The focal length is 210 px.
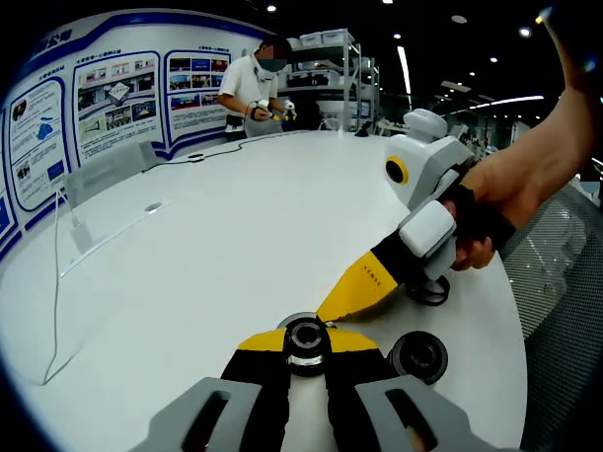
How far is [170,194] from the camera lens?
1.354 ft

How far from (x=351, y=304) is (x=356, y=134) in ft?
4.371

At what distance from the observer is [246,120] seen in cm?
132.6

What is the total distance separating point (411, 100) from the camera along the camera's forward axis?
180.20 inches

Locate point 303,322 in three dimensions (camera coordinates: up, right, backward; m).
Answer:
(-0.063, 0.001, -0.126)

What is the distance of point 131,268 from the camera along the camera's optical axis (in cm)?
19.6

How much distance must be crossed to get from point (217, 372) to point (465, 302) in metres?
0.220

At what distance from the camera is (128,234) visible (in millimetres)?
268

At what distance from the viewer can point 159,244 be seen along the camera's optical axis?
24.3cm

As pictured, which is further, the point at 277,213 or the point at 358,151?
the point at 358,151

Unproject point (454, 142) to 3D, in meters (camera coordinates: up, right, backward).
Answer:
(0.071, 0.126, -0.130)

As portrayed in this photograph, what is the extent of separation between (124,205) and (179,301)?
411 millimetres

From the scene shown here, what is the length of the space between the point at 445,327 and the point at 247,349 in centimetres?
15.4

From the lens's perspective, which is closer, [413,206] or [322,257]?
[413,206]

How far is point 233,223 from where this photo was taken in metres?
0.284

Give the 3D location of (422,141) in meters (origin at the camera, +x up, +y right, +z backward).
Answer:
(0.073, 0.103, -0.146)

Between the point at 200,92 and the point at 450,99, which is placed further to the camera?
the point at 450,99

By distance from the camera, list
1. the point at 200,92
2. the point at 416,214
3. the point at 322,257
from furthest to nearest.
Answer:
the point at 200,92 > the point at 322,257 > the point at 416,214

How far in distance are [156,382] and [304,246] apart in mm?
201

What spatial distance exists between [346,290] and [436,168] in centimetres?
11.2

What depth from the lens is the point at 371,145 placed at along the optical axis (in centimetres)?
89.2

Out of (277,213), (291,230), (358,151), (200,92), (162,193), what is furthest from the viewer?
(200,92)

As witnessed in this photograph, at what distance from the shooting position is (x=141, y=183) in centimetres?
55.6
